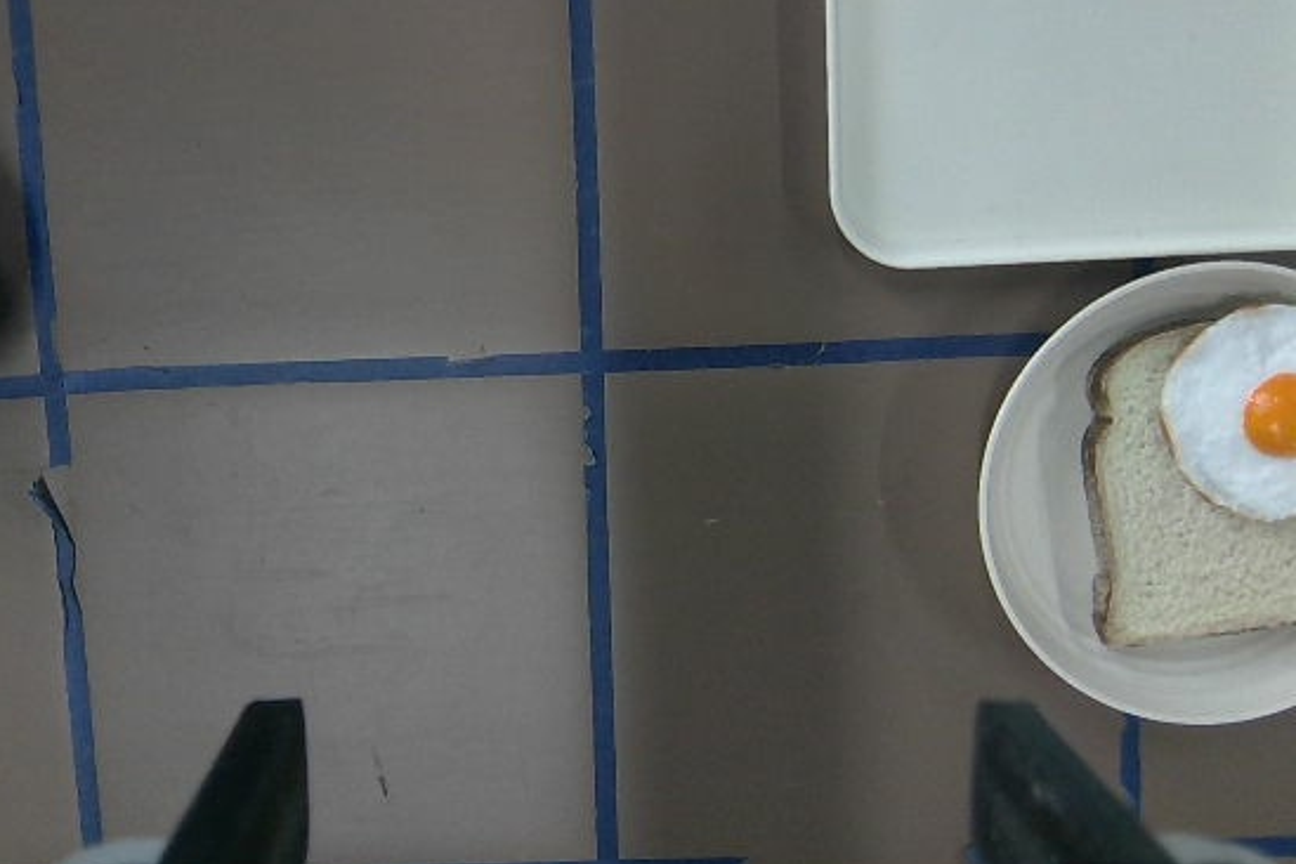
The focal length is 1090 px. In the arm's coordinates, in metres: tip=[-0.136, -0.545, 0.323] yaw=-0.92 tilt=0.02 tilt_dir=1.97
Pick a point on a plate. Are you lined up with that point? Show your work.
Plate: at (1231, 678)
Spot straight below the gripper: (590, 389)
Offset right in the picture ≈ 0.280 m
Offset up in the picture ≈ -0.127 m
Picture right, in the arm's axes = (cos(yaw), sin(yaw)) = (cos(-0.92), sin(-0.92)) = (0.606, -0.796)
Picture up, in the arm's axes = (-sin(yaw), cos(yaw)) = (0.796, 0.606)
Move = offset right * picture right + offset up * picture up = 0.280 * (0.606, -0.796) + (-0.127) * (0.796, 0.606) = (0.069, -0.300) m
New position = tip + move = (-0.136, -0.545) + (0.069, -0.300) = (-0.067, -0.845) m
Length of the move = sqrt(0.069^2 + (-0.300)^2) = 0.308 m
Lined up (within 0.02 m)? 0.308 >= 0.02, so no
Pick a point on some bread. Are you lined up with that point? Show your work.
Bread: at (1188, 567)
Spot straight below the gripper: (590, 389)
Offset right in the picture ≈ 0.256 m
Offset up in the picture ≈ -0.075 m
Picture right, in the arm's axes = (cos(yaw), sin(yaw)) = (cos(-0.92), sin(-0.92)) = (0.606, -0.796)
Picture up, in the arm's axes = (-sin(yaw), cos(yaw)) = (0.796, 0.606)
Move = offset right * picture right + offset up * picture up = 0.256 * (0.606, -0.796) + (-0.075) * (0.796, 0.606) = (0.095, -0.249) m
New position = tip + move = (-0.136, -0.545) + (0.095, -0.249) = (-0.041, -0.794) m
Length of the move = sqrt(0.095^2 + (-0.249)^2) = 0.267 m
Lined up (within 0.02 m)? 0.267 >= 0.02, so no
